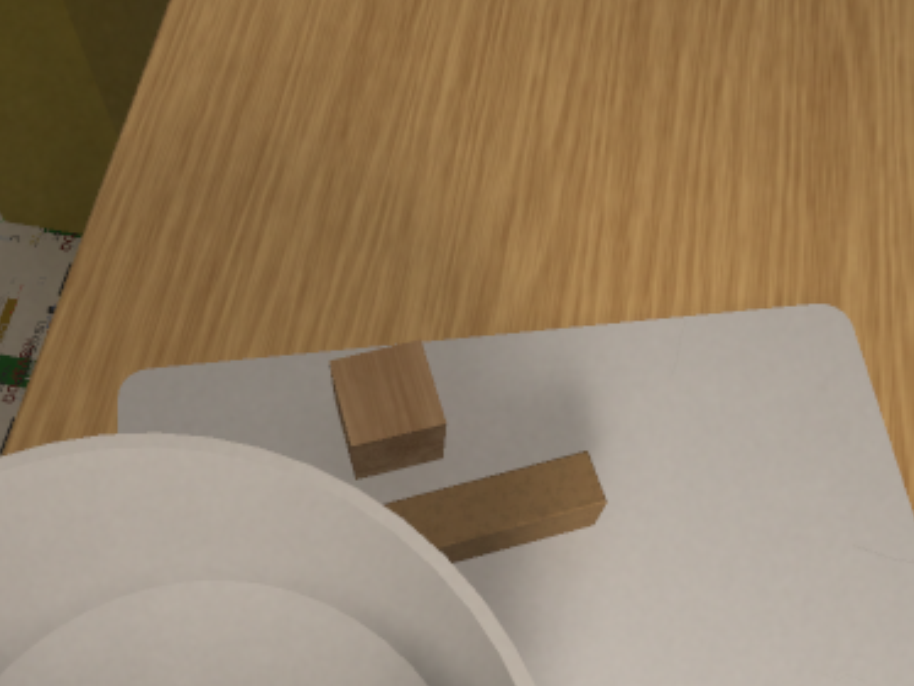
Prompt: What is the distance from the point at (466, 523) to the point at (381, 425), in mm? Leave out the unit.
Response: 45

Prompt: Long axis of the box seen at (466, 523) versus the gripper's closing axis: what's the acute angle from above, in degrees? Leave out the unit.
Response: 16

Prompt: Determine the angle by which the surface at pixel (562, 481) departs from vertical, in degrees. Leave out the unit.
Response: 90

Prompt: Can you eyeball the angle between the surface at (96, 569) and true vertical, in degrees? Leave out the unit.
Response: 6

